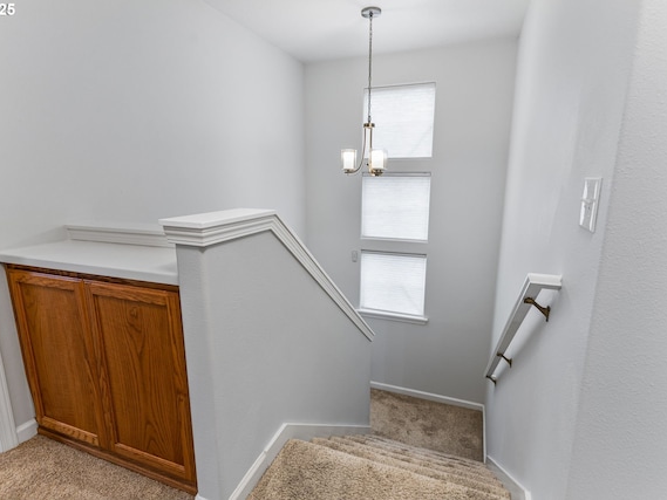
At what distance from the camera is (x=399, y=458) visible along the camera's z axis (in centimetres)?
215

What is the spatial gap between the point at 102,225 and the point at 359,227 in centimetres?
283

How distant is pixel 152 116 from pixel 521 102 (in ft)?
8.92

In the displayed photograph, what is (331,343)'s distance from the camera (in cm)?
233

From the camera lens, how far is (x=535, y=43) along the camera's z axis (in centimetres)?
230

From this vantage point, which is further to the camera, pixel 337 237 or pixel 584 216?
pixel 337 237

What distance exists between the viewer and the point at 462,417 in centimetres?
406

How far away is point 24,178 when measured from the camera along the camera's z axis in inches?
68.4

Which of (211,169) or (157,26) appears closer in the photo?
(157,26)

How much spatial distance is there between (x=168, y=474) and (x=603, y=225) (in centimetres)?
179

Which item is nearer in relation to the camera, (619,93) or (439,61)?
(619,93)

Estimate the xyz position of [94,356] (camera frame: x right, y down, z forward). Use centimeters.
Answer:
(-98, 44, 152)

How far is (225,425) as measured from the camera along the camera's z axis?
1335 millimetres

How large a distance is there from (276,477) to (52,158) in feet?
6.09

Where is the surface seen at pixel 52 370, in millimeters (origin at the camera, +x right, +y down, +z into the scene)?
(-1271, 546, 1678)

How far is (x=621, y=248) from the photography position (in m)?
0.80

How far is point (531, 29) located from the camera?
8.24ft

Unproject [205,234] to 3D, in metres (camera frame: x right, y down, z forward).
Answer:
(-0.39, -0.05, 1.14)

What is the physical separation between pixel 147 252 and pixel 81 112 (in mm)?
971

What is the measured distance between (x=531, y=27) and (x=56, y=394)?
3.52m

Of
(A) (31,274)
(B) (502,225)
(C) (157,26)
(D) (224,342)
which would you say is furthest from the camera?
(B) (502,225)

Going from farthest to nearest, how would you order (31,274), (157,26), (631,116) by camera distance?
(157,26) → (31,274) → (631,116)

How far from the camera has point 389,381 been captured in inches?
179
